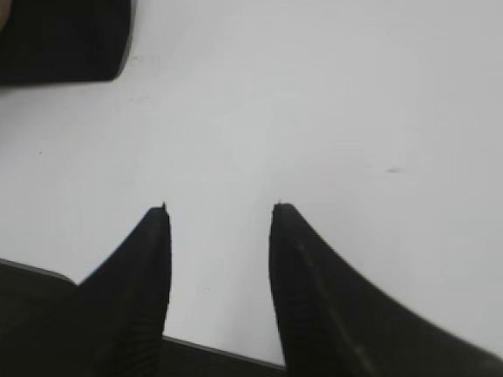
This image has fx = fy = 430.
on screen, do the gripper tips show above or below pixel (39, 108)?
below
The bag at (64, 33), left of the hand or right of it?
left
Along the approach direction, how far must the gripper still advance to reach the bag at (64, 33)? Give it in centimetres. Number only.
30.5
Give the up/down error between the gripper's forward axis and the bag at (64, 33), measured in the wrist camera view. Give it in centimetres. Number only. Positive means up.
1.0
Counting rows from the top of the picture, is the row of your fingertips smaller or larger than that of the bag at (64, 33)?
larger
